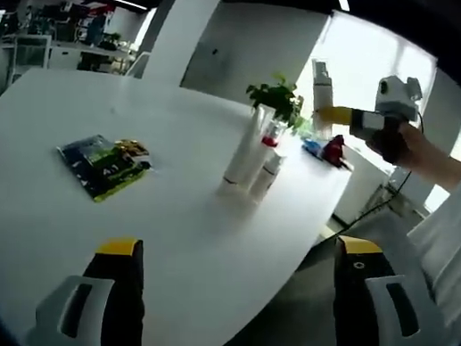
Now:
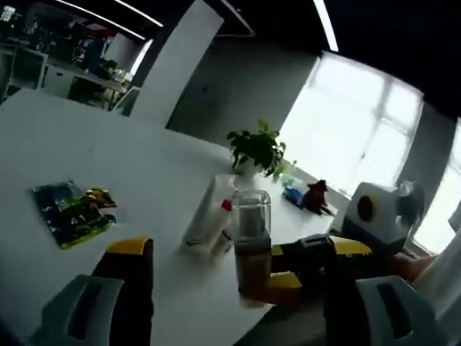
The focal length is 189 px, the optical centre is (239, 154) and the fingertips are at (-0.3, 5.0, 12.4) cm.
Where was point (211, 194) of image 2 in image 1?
[253, 130]
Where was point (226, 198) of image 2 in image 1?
[266, 135]
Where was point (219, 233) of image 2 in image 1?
[258, 171]
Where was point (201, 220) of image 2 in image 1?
[243, 156]
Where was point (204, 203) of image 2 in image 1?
[245, 139]
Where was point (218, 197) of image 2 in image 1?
[259, 132]
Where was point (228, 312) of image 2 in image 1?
[269, 254]
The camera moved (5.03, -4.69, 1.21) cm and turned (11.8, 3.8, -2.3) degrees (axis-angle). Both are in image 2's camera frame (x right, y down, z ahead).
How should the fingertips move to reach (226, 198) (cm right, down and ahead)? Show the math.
Match in image 1: (266, 135)
Lens distortion: small
Without the rotation = (266, 135) rotated by (-11.8, -3.8, 2.3) degrees = (253, 175)
Shift in x = 253 - 226 = 27 px
Pixels from centre = 253 - 239 = 14 px
Depth = (focal length * move right - pixels from centre * move ahead) / shift = (189 * 5.03 - 14 * 1.21) / 27 = (950.67 - 16.94) / 27 = 933.73 / 27 = 34.6 cm
Right of the camera ≈ -2.3 cm
Down from the camera ≈ 8.2 cm
Offset = (right, down, depth) - fingertips = (-2.3, 8.2, 34.6) - (-0.3, 5.0, 12.4) = (-2.0, 3.2, 22.2) cm
Between the fingers? no
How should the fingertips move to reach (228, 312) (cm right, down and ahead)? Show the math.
Match in image 1: (269, 254)
Lens distortion: too large to triangulate
Depth by eye ≈ 23.4 cm
Right of the camera ≈ -1.8 cm
Down from the camera ≈ 26.6 cm
Offset = (right, down, depth) - fingertips = (-1.8, 26.6, 23.4) - (-0.3, 5.0, 12.4) = (-1.5, 21.6, 11.0) cm
Between the fingers? no
